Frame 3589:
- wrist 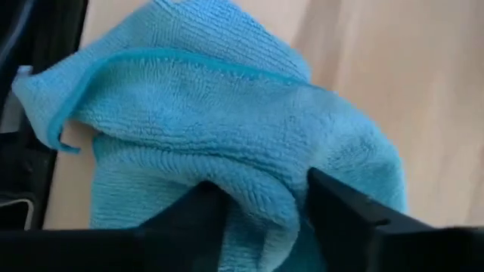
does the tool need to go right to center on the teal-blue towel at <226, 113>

nope

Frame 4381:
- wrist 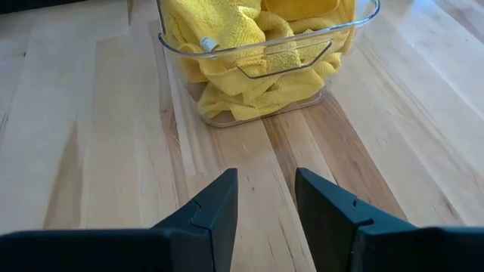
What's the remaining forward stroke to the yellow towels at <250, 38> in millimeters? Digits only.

96

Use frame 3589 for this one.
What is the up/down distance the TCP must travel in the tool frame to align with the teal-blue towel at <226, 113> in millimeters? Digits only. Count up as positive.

30

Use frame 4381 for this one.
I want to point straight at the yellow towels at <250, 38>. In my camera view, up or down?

up

